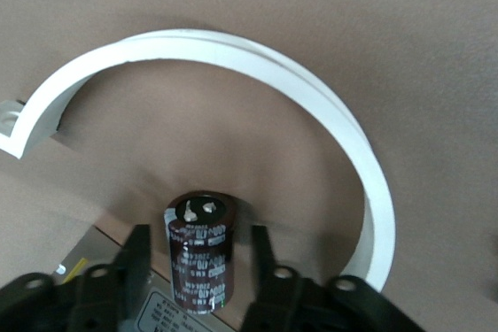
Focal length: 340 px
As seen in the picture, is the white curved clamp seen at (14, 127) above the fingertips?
yes
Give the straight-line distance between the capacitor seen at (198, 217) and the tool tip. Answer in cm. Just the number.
3.2
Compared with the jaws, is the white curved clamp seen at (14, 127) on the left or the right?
left
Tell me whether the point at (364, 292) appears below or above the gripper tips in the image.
below
